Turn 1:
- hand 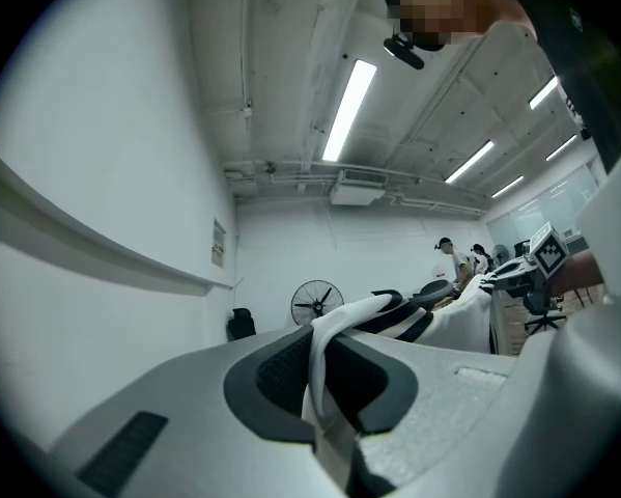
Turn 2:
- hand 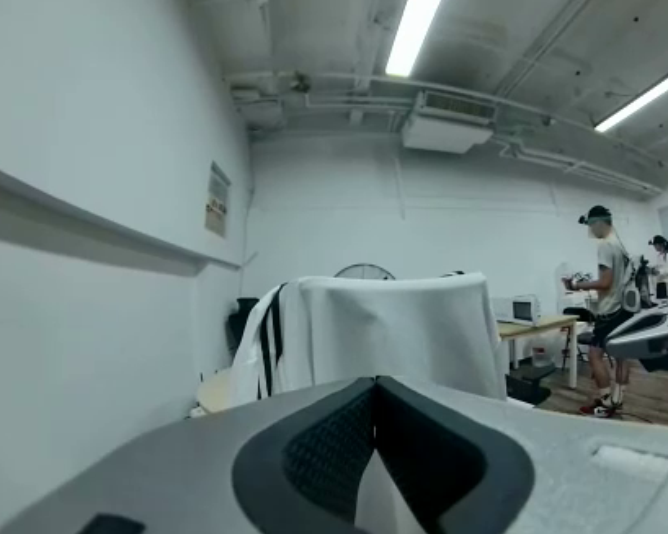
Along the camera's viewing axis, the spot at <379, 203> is 9.3 feet out.
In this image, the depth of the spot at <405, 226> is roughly 9.2 feet.
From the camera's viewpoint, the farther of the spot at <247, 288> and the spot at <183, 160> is the spot at <247, 288>.
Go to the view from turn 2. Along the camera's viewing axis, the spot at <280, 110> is 7.8 feet out.
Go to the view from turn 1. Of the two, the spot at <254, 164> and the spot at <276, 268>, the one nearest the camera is the spot at <254, 164>.
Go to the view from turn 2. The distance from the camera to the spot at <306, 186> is 9.2 feet.
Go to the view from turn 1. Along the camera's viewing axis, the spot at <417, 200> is 9.7 feet out.
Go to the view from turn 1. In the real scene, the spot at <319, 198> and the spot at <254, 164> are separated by 5.0 feet, point to point.
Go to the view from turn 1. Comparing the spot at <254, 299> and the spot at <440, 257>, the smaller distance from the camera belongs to the spot at <254, 299>.
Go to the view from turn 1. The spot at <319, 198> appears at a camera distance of 10.5 feet.
